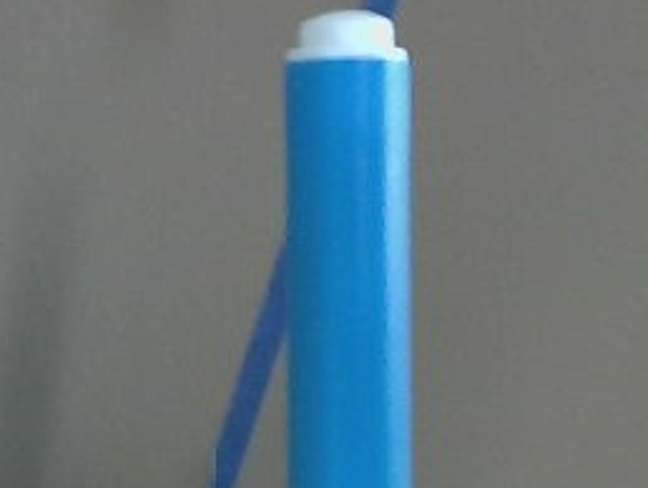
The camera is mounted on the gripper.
the spot at [614, 134] camera depth:
14.4 inches
which nearer the spot at [619, 44] vs the spot at [420, 423]:
the spot at [619, 44]
range the spot at [420, 423] to the spot at [619, 44]:
5.8 inches
the spot at [6, 433] camera range:
14.0 inches
estimated depth of the spot at [465, 325]:
15.5 inches
